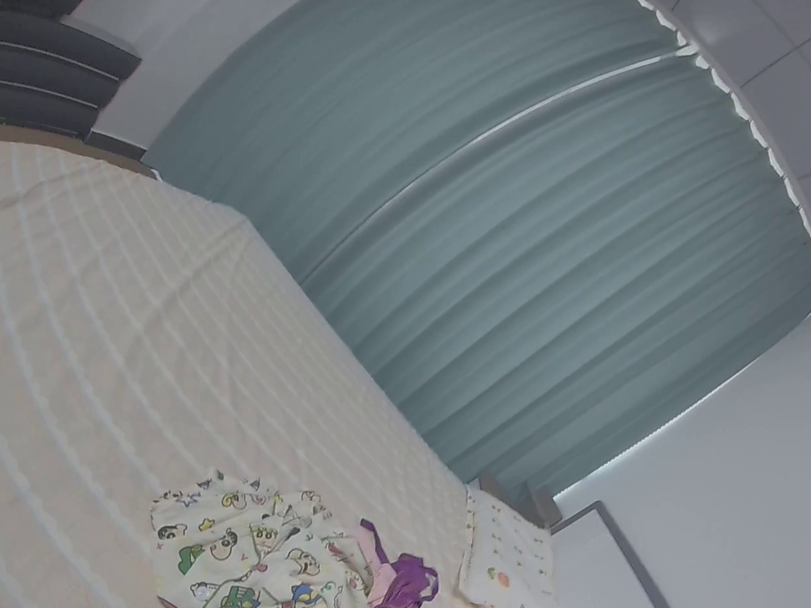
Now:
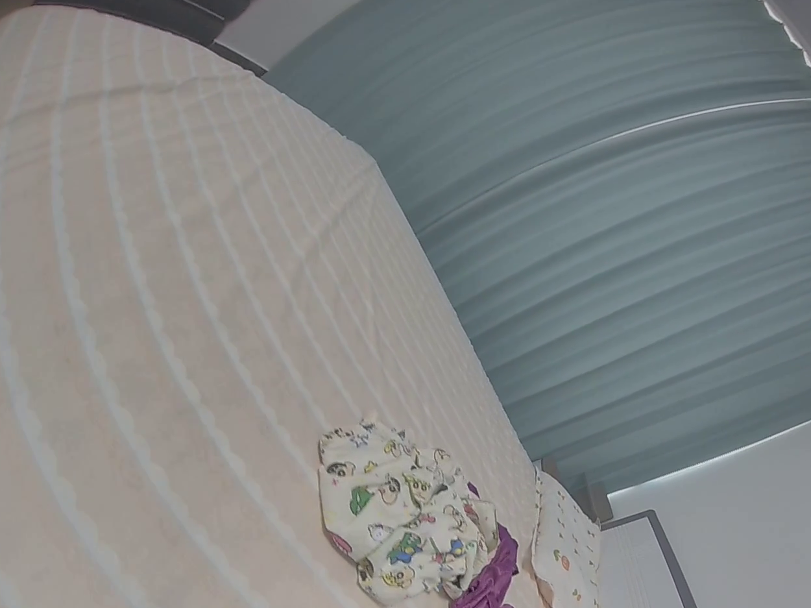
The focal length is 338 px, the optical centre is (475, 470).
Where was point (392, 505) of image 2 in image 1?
[226, 560]
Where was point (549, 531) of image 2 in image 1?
[482, 550]
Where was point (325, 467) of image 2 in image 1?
[156, 532]
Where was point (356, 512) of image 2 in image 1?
[185, 573]
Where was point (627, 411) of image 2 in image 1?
[550, 408]
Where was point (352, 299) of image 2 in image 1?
[202, 358]
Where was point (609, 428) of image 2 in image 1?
[538, 430]
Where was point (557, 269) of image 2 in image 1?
[447, 284]
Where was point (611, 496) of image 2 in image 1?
[557, 498]
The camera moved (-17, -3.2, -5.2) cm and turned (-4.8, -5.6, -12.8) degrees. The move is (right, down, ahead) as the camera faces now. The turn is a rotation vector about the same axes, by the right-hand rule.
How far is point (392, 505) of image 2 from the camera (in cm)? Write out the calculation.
In image 1: (226, 560)
Lens distortion: too large to triangulate
Estimated depth: about 42.6 cm
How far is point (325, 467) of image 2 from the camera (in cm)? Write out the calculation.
In image 1: (156, 532)
Lens distortion: too large to triangulate
Estimated depth: about 39.5 cm
